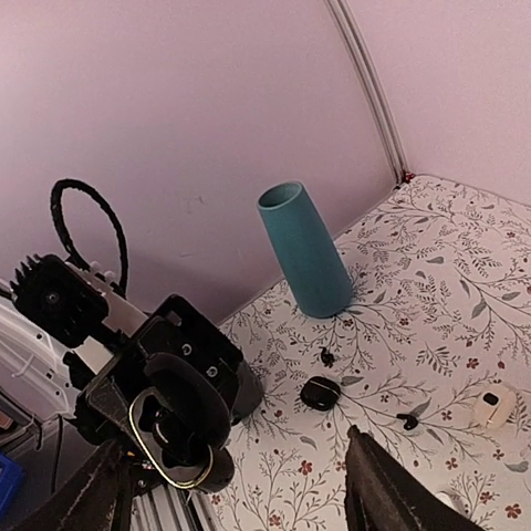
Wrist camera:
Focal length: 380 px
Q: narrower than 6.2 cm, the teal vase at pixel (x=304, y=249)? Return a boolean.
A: False
